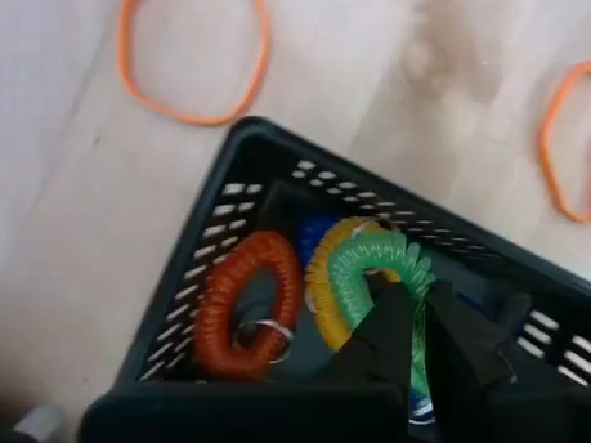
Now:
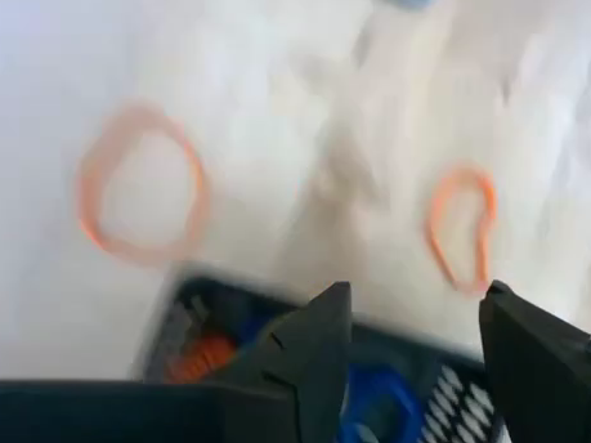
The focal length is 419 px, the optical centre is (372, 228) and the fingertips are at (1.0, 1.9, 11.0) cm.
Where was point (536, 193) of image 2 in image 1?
out of view
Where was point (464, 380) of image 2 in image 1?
[562, 323]
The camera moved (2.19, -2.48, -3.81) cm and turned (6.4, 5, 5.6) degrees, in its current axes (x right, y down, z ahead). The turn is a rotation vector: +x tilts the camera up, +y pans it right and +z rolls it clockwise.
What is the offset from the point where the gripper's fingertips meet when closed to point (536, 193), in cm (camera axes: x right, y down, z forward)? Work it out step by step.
Match in image 1: out of view, so can't triangulate
Estimated depth ≈ 24.1 cm
Right of the camera = (x − centre x) × depth / focal length = (536 − 372) × 24.1 / 419 = 9.4 cm
Down from the camera = (y − centre y) × depth / focal length = (193 − 228) × 24.1 / 419 = -2.0 cm
Offset = (right, down, depth) − fingertips = (9.4, -2.0, 24.1) − (1.0, 1.9, 11.0) = (8.4, -3.9, 13.1) cm
Between the fingers? no
